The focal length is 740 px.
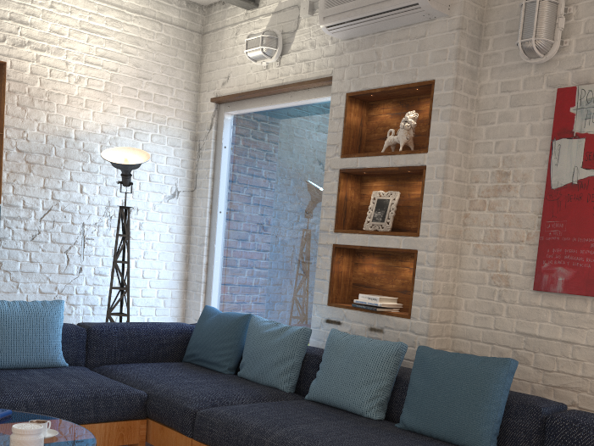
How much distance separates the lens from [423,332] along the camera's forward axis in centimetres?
384

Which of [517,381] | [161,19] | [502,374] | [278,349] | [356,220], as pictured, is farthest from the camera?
[161,19]

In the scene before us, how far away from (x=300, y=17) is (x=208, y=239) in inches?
70.9

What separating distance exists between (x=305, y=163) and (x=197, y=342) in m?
1.43

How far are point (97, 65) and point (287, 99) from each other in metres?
1.42

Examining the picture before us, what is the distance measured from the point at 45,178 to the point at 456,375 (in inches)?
136

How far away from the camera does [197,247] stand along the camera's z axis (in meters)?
5.99

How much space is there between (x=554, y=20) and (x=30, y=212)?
11.9 feet

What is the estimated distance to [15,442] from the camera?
244cm

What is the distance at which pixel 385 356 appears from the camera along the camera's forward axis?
352 cm

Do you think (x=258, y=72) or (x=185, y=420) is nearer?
(x=185, y=420)

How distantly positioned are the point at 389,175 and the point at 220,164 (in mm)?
1893

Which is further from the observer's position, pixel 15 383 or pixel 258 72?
pixel 258 72

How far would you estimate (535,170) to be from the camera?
3.63 m

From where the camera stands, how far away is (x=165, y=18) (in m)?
5.96

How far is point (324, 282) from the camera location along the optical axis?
14.7 feet

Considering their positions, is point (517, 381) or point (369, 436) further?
point (517, 381)

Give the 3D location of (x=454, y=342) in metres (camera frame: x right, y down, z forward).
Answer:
(0.85, 0.63, 3.88)

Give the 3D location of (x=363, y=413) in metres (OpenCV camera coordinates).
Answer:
(0.32, 0.91, 3.46)

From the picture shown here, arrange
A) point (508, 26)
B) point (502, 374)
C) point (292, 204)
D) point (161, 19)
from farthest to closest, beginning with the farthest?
1. point (161, 19)
2. point (292, 204)
3. point (508, 26)
4. point (502, 374)

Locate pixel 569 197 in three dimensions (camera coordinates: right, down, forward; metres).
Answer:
(1.27, -0.12, 3.42)

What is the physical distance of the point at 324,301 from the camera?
4.47m

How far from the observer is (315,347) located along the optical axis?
4.27 m
